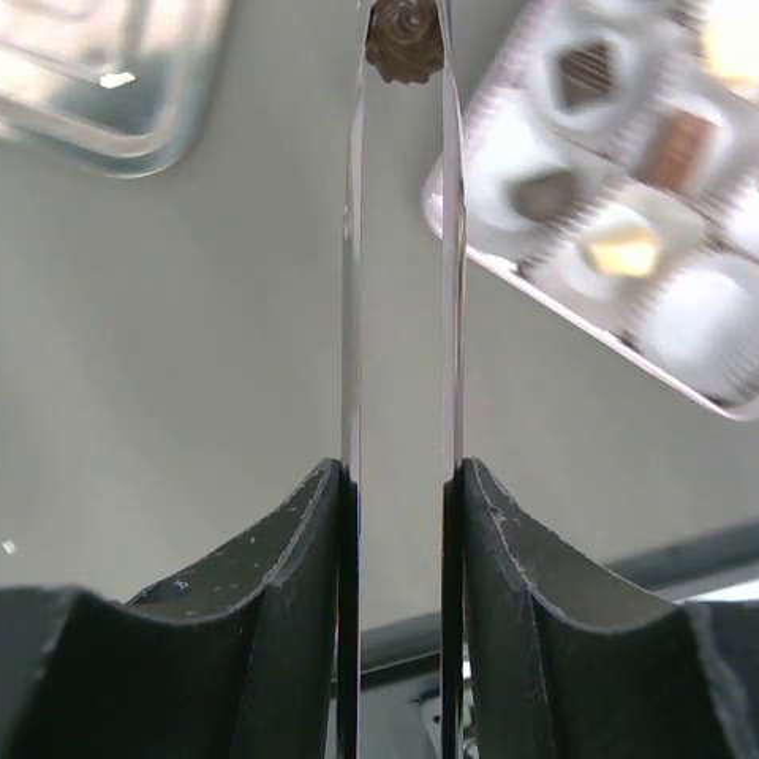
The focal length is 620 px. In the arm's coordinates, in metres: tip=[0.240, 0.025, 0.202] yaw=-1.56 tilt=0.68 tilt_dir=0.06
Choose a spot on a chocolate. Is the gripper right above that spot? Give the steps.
Chocolate: pixel (404, 35)
Where the gripper would land: (422, 355)
Offset right in the image ≈ -0.001 m
Offset up in the image ≈ 0.099 m
Image right, in the arm's axes = (cos(yaw), sin(yaw)) = (cos(-1.56), sin(-1.56)) = (0.011, -1.000)
Image up, in the arm's axes = (-sin(yaw), cos(yaw)) = (1.000, 0.011)
Move = offset right · image right + offset up · image up = -0.001 · (0.011, -1.000) + 0.099 · (1.000, 0.011) = (0.099, 0.002) m
Target = tip + move = (0.240, 0.025) + (0.099, 0.002) = (0.339, 0.027) m
Distance to move = √(0.099² + 0.002²) = 0.099 m
Lined up (within 0.02 m)? 0.099 ≥ 0.02, so no
